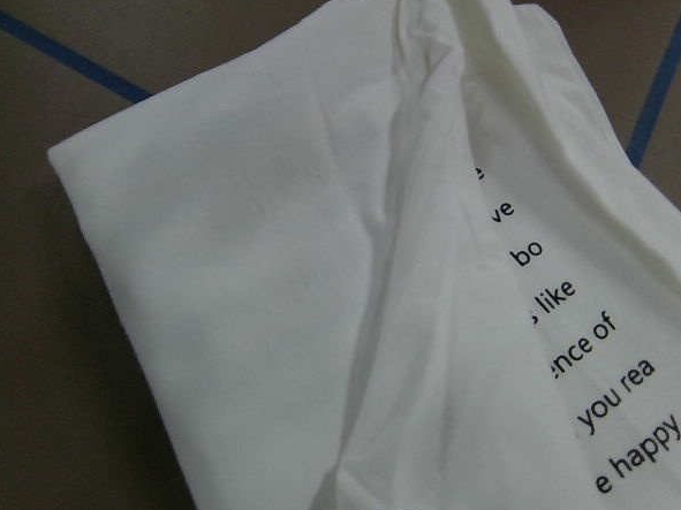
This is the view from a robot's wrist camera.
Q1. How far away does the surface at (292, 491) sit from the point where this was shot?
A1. about 18.8 cm

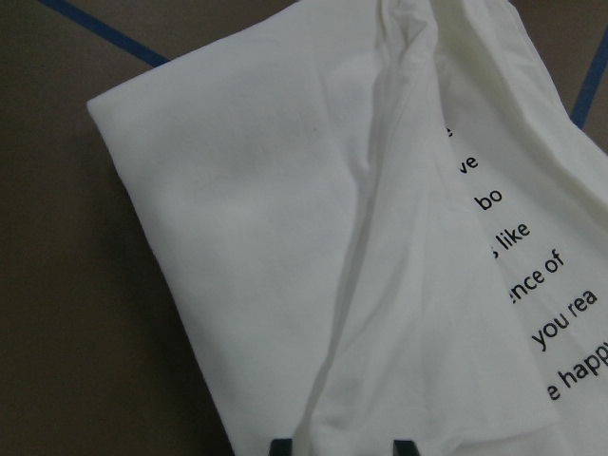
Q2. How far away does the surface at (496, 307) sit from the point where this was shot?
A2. about 21.0 cm

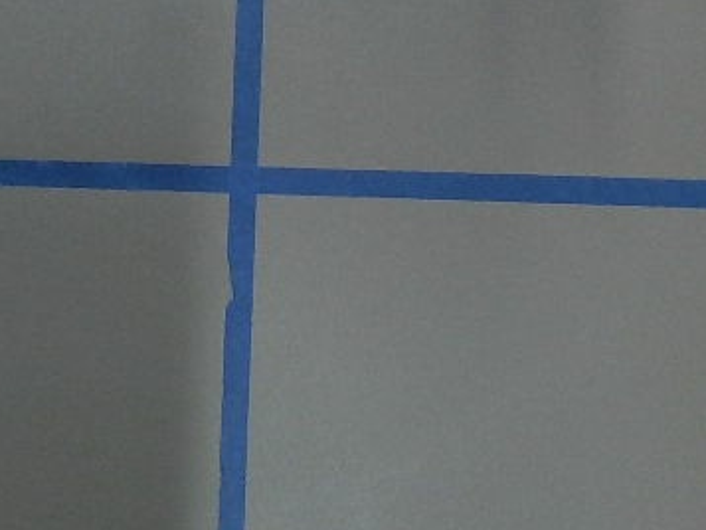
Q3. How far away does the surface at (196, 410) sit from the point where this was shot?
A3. about 33.7 cm

